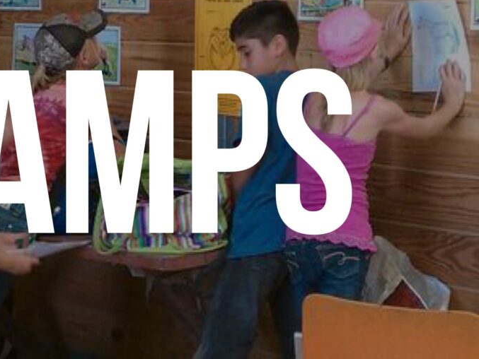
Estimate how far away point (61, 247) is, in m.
3.928
